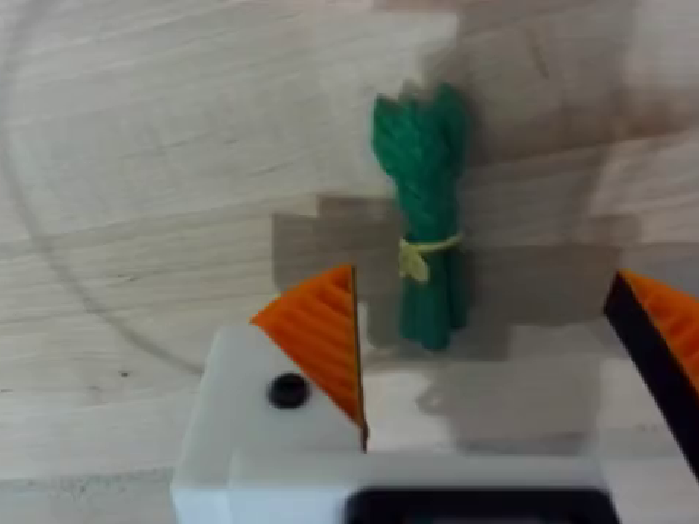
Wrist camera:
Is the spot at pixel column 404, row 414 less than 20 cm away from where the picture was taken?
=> no
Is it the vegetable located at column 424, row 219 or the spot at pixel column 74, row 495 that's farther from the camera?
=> the spot at pixel column 74, row 495
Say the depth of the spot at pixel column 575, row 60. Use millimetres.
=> approx. 186 mm
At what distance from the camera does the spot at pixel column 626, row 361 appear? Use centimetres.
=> approx. 23.3 cm
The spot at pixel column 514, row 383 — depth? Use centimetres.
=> approx. 24.5 cm
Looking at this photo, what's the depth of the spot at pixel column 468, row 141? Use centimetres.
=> approx. 20.1 cm
